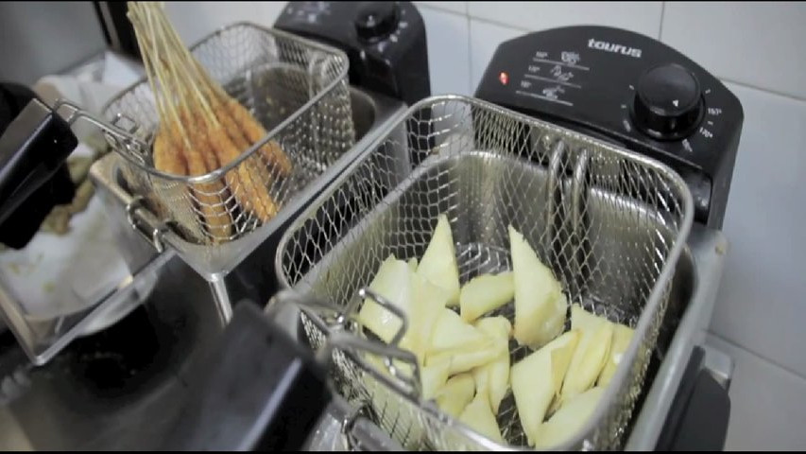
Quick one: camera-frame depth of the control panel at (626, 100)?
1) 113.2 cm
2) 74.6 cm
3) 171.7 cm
2
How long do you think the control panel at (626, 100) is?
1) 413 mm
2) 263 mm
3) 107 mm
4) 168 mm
4
